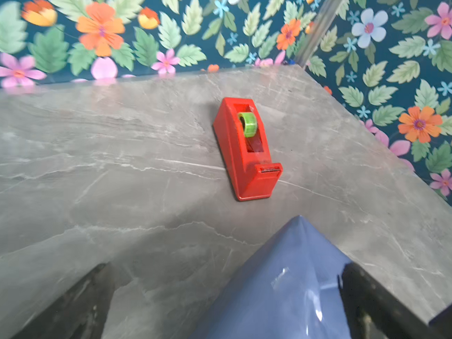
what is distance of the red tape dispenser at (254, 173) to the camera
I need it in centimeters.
31.7
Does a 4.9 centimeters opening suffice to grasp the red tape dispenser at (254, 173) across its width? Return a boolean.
false
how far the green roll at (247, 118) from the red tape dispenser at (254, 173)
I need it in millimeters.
87
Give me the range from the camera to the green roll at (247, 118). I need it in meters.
0.363
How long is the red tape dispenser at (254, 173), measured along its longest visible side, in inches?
6.3
